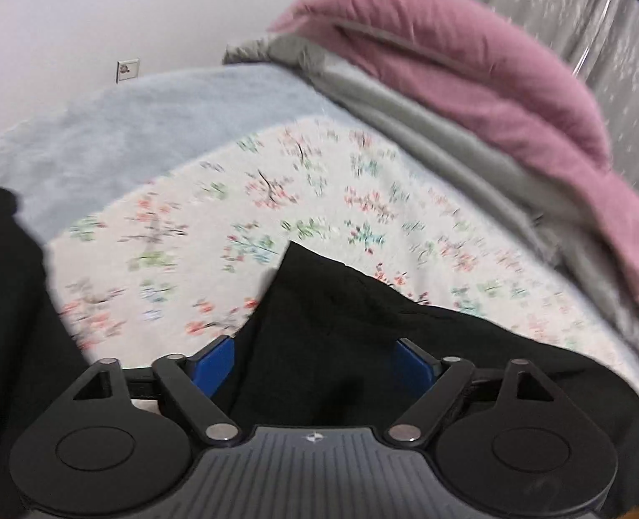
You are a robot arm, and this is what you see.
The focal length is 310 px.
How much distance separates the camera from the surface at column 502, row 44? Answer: 35.3 cm
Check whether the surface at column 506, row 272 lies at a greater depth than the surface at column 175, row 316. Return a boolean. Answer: True
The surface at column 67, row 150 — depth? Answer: 23.2 cm
